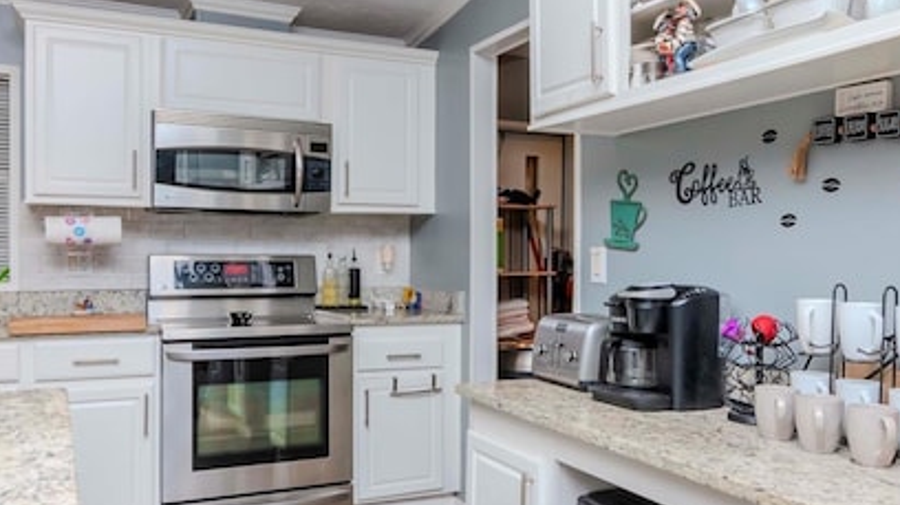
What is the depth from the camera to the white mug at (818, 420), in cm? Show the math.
Edges: (818, 394), (818, 454)
Physical size across the view ≈ 12.3 cm
Size in pixels = 454 - 394 = 60 px
Focal length ≈ 760 px
Depth = focal length × physical size / size in pixels = 760 × 12.3 / 60 = 155.8 cm
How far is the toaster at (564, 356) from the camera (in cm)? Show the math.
Edges: (531, 350), (605, 350)
Physical size across the view ≈ 22.6 cm
Size in pixels = 605 - 531 = 74 px
Depth = focal length × physical size / size in pixels = 760 × 22.6 / 74 = 232.1 cm
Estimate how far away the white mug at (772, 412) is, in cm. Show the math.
Edges: (774, 383), (774, 440)
Physical size across the view ≈ 12.5 cm
Size in pixels = 440 - 383 = 57 px
Depth = focal length × physical size / size in pixels = 760 × 12.5 / 57 = 166.7 cm
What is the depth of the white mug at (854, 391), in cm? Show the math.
Edges: (835, 392), (880, 390)
Physical size across the view ≈ 9.7 cm
Size in pixels = √((880 - 835)² + (392 - 390)²) = 45 px
Depth = focal length × physical size / size in pixels = 760 × 9.7 / 45 = 163.8 cm
